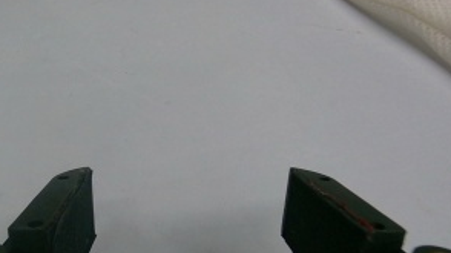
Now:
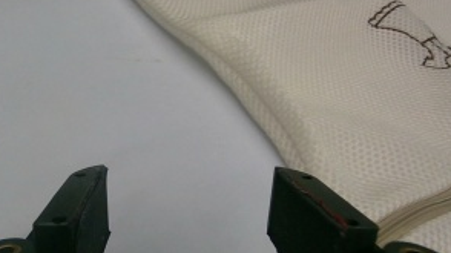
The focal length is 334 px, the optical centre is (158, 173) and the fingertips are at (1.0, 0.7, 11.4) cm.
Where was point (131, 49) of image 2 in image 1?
[327, 22]
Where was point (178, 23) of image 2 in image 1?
out of view
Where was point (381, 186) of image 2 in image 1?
out of view
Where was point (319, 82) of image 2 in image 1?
out of view
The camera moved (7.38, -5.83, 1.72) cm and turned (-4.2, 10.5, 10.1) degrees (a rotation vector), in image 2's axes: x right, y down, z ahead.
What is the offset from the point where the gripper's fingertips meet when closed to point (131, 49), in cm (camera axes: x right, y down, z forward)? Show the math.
Match in image 1: (327, 22)
Lens distortion: small
Without the rotation = (327, 22) rotated by (4.2, -10.5, -10.1) degrees = (231, -19)
Shift in x = 231 - 131 = 100 px
Pixels from centre = 231 - 158 = 73 px
Depth = (focal length * move right - pixels from centre * move ahead) / shift = (334 * 7.38 - 73 * 1.72) / 100 = (2464.92 - 125.56) / 100 = 2339.36 / 100 = 23.4 cm
Right of the camera = (x - centre x) * depth / focal length = (131 - 158) * 23.4 / 334 = -1.9 cm
Down from the camera = (y - centre y) * depth / focal length = (49 - 173) * 23.4 / 334 = -8.7 cm
From the fingertips = (right, down, depth) - fingertips = (-1.9, -8.7, 23.4) - (1.0, 0.7, 11.4) = (-2.9, -9.4, 12.0) cm
Between the fingers? no
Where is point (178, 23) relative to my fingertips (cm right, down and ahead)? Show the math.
Match in image 1: out of view, so can't triangulate
Depth by eye ~ 24.8 cm
Right of the camera = (x - centre x) * depth / focal length = (178 - 158) * 24.8 / 334 = 1.5 cm
Down from the camera = (y - centre y) * depth / focal length = (23 - 173) * 24.8 / 334 = -11.1 cm
From the fingertips = (right, down, depth) - fingertips = (1.5, -11.1, 24.8) - (1.0, 0.7, 11.4) = (0.5, -11.8, 13.4) cm
Between the fingers? no
